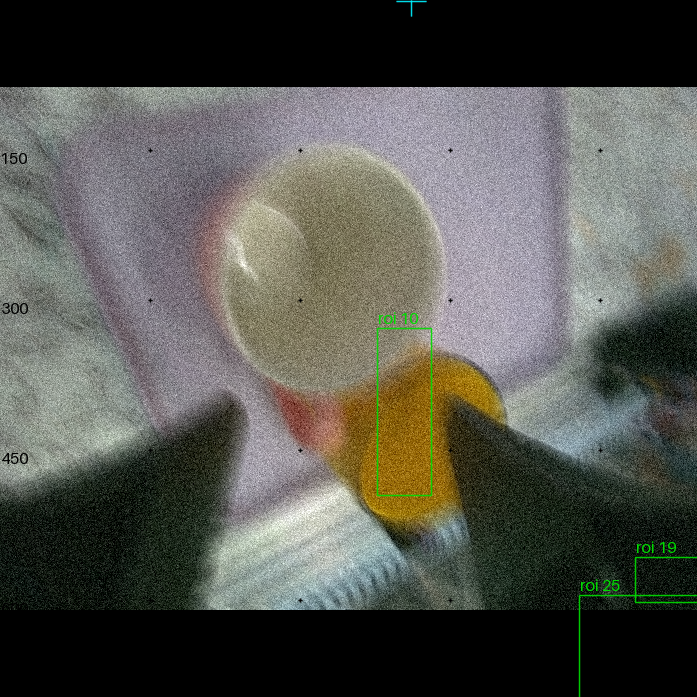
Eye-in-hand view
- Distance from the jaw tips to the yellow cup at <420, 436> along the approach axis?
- 47mm.
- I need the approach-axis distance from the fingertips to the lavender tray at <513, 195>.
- 193mm.
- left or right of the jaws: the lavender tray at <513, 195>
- Right.
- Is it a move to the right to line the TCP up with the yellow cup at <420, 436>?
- Yes.
